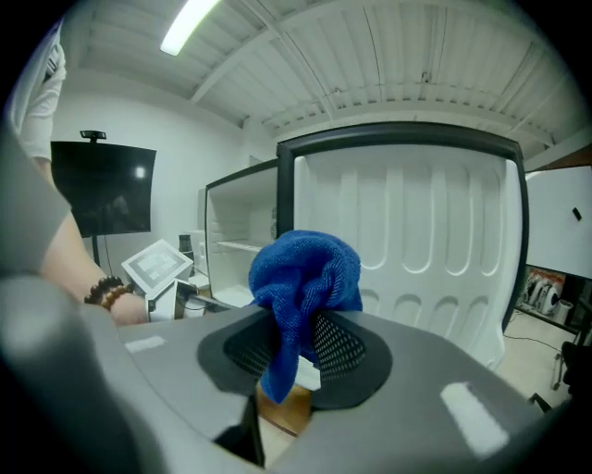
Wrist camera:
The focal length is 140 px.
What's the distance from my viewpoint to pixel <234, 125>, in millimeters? From where the picture was taken, pixel <234, 125> is about 1875 mm away.
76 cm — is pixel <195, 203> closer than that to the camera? no
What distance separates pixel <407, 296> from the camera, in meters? The z-distance from the camera to pixel <407, 296> is 0.149 m.
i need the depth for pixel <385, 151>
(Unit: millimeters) In camera coordinates, pixel <385, 151> has a depth of 153 mm.
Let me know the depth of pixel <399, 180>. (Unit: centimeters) Pixel <399, 180> has a depth from the camera of 15.0 cm.
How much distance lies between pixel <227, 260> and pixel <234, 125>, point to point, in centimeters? A straight line from pixel <227, 260> to pixel <234, 125> would be 246.8 cm long.
